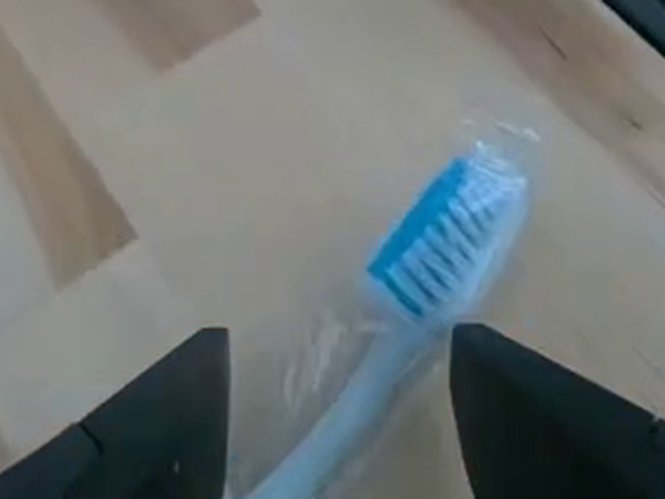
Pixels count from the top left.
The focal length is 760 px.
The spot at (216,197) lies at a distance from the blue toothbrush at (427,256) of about 38 mm.
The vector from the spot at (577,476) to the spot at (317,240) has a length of 64 mm.
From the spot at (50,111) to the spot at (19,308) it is 37 mm.
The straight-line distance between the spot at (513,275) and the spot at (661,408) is 29 mm.
